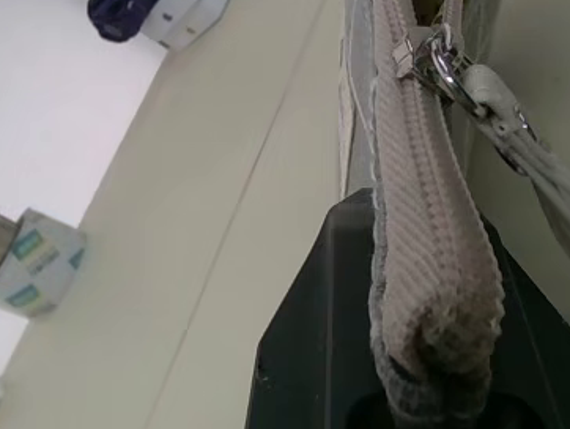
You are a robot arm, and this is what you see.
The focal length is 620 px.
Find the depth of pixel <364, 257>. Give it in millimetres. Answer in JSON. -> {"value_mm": 72}
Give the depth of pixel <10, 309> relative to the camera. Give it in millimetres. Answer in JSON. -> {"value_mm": 586}
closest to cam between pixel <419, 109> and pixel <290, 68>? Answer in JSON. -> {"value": "pixel <419, 109>"}
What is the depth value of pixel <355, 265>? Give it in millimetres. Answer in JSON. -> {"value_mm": 71}
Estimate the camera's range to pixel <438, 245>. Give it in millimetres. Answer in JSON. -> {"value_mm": 60}
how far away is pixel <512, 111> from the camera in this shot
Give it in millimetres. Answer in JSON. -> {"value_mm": 71}
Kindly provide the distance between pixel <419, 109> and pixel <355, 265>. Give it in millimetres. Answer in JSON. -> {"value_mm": 19}
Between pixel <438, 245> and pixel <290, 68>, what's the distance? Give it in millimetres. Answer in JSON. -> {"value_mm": 326}
